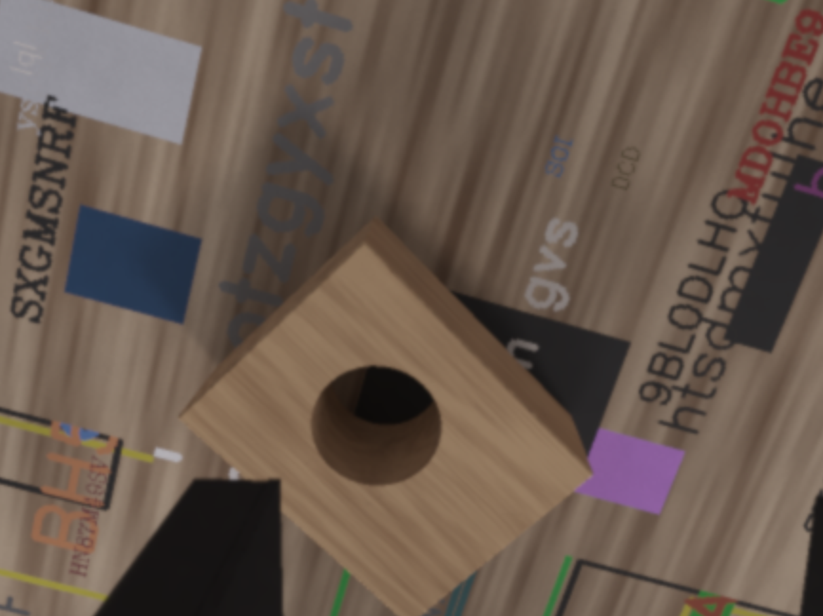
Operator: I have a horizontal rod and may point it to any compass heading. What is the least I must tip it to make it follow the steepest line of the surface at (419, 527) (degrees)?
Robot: around 0°
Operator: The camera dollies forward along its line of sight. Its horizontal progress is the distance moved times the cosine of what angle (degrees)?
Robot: around 73°
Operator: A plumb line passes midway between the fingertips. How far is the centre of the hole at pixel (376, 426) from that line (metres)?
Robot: around 0.034 m
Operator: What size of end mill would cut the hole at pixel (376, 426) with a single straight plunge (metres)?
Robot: around 0.029 m
